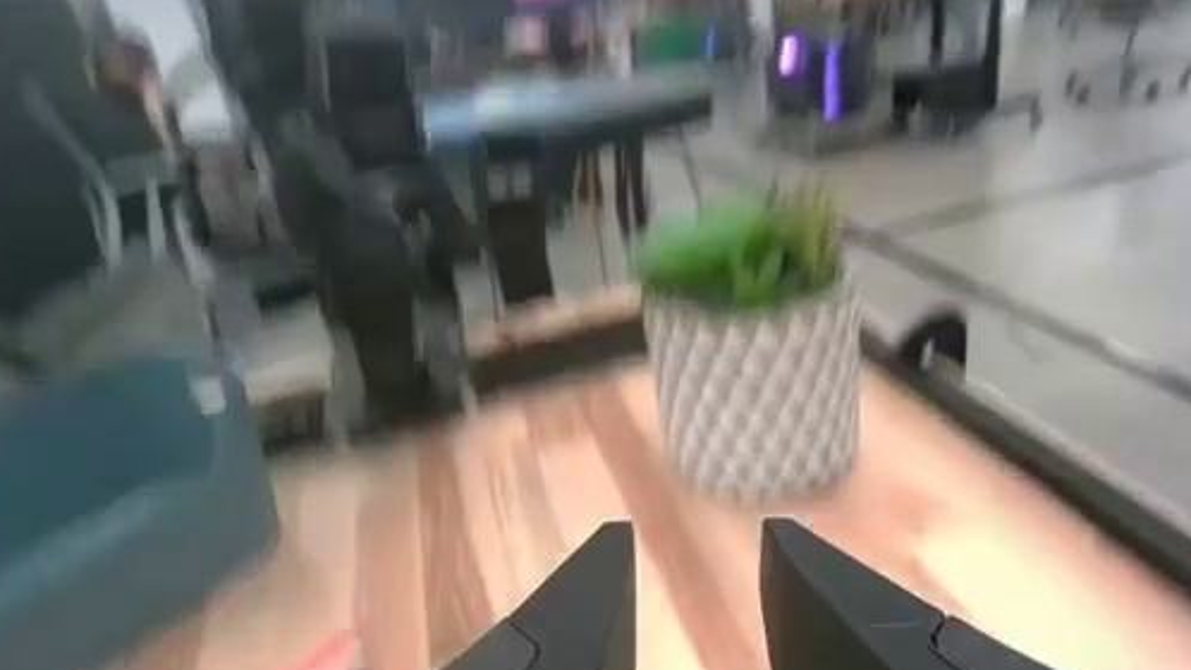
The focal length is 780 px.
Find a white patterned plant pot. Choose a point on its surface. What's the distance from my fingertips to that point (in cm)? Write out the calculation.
Where the fingertips would meet: pixel (699, 543), depth: about 10.9 cm
White patterned plant pot: pixel (756, 384), depth: about 44.5 cm
Forward = object depth - fingertip depth = 44.5 - 10.9 = 33.6 cm
Right of the fingertips: about 6.5 cm
Down from the fingertips: about -3.4 cm
Straight-line distance = sqrt(forward^2 + right^2 + down^2) = sqrt(33.6^2 + 6.5^2 + (-3.4)^2) = 34.4 cm
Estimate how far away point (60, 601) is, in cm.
41.5
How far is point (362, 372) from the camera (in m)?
0.637
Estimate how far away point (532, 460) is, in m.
0.576
